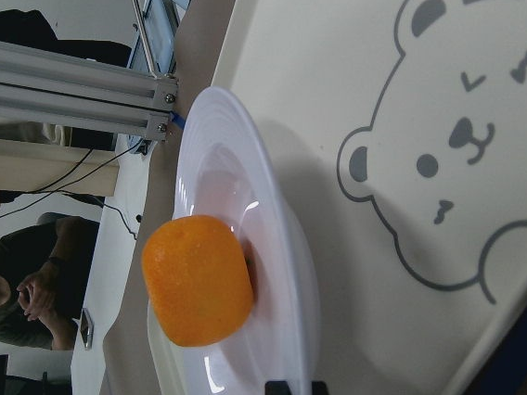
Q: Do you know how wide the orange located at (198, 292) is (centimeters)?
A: 5.0 centimeters
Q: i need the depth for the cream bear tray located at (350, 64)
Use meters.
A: 0.217 meters
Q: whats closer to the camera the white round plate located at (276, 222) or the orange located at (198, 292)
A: the white round plate
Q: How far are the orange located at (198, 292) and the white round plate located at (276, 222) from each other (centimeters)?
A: 8.3 centimeters
